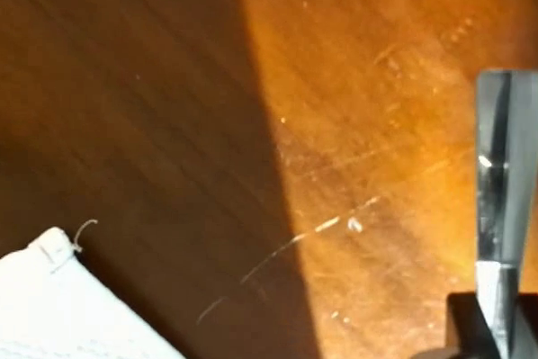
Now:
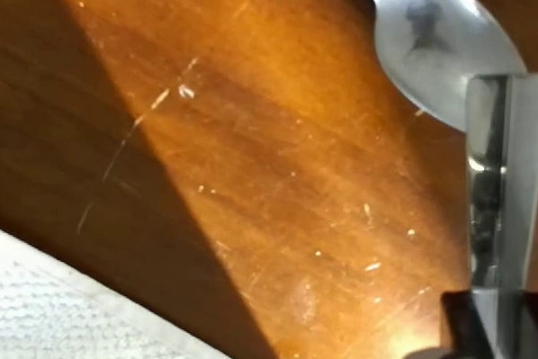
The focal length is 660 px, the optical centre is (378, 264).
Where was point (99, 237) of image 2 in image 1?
[218, 333]
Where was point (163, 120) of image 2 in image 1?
[322, 244]
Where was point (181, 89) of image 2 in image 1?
[350, 221]
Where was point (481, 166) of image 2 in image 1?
moved
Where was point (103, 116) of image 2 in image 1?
[264, 225]
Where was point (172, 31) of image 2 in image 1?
[361, 167]
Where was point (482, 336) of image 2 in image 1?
on the gripper
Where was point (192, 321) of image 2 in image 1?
out of view
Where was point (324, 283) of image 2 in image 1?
out of view
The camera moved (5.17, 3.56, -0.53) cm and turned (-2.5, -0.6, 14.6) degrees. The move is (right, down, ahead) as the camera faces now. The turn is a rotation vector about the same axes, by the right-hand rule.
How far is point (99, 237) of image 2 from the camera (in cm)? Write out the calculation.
Same point in image 1: (218, 333)
Lens distortion: small
With the camera's turn undone = (218, 333) rotated by (2.5, 0.6, -14.6) degrees = (245, 341)
Shift in x = 245 - 99 = 146 px
Pixels from centre = 245 - 378 = -133 px
Depth = (focal length × move right - pixels from centre × move ahead) / shift = (660 × 5.17 - (-133) × (-0.53)) / 146 = (3412.2 - 70.49) / 146 = 3341.71 / 146 = 22.9 cm
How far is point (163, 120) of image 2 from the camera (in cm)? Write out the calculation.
Same point in image 1: (322, 244)
Lens distortion: small
With the camera's turn undone = (322, 244) rotated by (2.5, 0.6, -14.6) degrees = (322, 229)
Shift in x = 322 - 163 = 159 px
Pixels from centre = 322 - 378 = -56 px
Depth = (focal length × move right - pixels from centre × move ahead) / shift = (660 × 5.17 - (-56) × (-0.53)) / 159 = (3412.2 - 29.68) / 159 = 3382.52 / 159 = 21.3 cm
